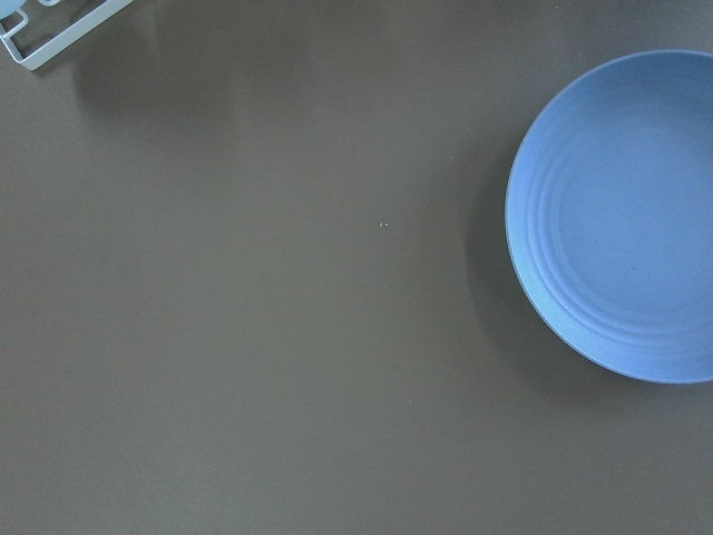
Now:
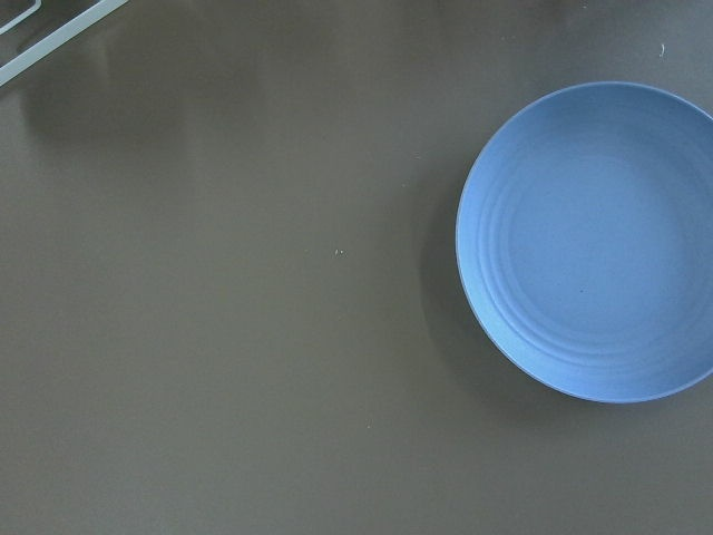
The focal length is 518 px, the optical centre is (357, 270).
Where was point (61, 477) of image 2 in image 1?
[110, 443]
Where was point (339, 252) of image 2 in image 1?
[384, 226]
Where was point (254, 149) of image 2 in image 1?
[300, 122]
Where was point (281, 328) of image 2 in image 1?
[325, 301]
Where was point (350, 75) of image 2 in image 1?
[397, 45]
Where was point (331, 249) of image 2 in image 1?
[376, 222]
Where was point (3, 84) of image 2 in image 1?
[55, 57]
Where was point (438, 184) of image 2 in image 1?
[486, 157]
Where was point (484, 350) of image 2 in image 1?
[531, 327]
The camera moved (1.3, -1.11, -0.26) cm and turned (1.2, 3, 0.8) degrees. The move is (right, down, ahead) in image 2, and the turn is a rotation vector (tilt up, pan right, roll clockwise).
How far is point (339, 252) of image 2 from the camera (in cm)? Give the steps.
In image 1: (384, 226)
Lens distortion: small
Without the rotation = (384, 226) rotated by (-1.2, -3, -0.8) degrees = (356, 237)
Shift in x = 356 − 339 = 17 px
Pixels from centre = 356 − 357 = -1 px
Depth = (focal length × move right − pixels from centre × move ahead) ÷ shift = (518 × 1.3 − (-1) × (-0.26)) ÷ 17 = (673.4 − 0.26) ÷ 17 = 673.14 ÷ 17 = 39.6 cm
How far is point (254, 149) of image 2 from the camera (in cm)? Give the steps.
In image 1: (300, 122)
Lens distortion: small
Without the rotation = (300, 122) rotated by (-1.2, -3, -0.8) degrees = (271, 134)
Shift in x = 271 − 254 = 17 px
Pixels from centre = 271 − 357 = -86 px
Depth = (focal length × move right − pixels from centre × move ahead) ÷ shift = (518 × 1.3 − (-86) × (-0.26)) ÷ 17 = (673.4 − 22.36) ÷ 17 = 651.04 ÷ 17 = 38.3 cm
